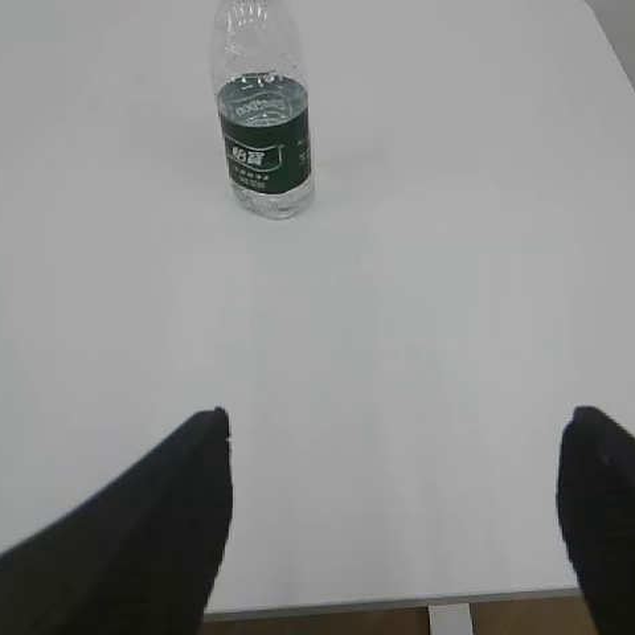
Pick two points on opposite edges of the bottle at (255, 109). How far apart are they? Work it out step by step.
Actual span: about 5.7 cm
Endpoints: (217, 112), (308, 105)
Apparent span = sqrt((308 - 217)^2 + (112 - 105)^2) = 91 px
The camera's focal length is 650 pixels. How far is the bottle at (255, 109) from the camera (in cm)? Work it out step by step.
Depth = focal length * actual span / apparent span = 650 * 5.7 / 91 = 40.7 cm
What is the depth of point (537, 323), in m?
0.426
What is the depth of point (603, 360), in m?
0.410
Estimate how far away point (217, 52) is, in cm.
39.5
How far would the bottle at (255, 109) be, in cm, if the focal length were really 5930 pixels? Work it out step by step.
Depth = focal length * actual span / apparent span = 5930 * 5.7 / 91 = 371.4 cm
